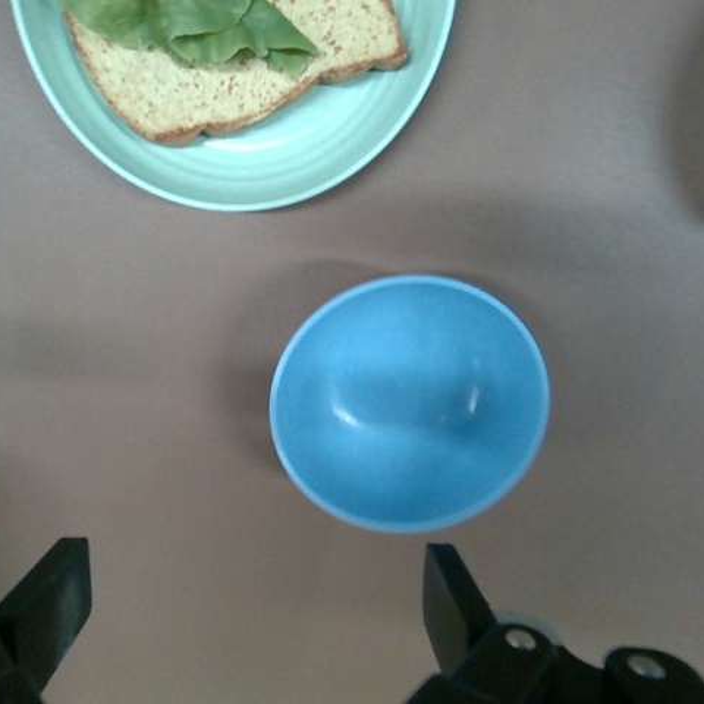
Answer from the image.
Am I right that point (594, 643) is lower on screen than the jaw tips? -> yes
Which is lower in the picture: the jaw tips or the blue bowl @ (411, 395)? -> the jaw tips
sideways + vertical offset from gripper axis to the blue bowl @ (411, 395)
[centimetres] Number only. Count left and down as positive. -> -7.8, -2.6
